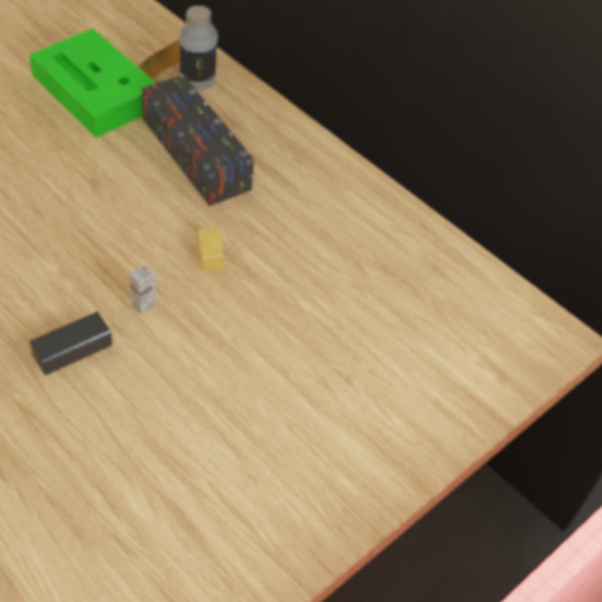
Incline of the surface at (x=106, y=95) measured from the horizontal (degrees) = 1
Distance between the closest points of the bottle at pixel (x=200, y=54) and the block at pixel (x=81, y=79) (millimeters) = 52
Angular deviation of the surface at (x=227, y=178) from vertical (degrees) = 1
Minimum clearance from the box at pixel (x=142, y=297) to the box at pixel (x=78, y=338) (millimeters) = 44
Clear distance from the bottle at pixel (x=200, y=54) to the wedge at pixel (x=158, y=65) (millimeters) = 20
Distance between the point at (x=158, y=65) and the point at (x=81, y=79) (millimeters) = 111
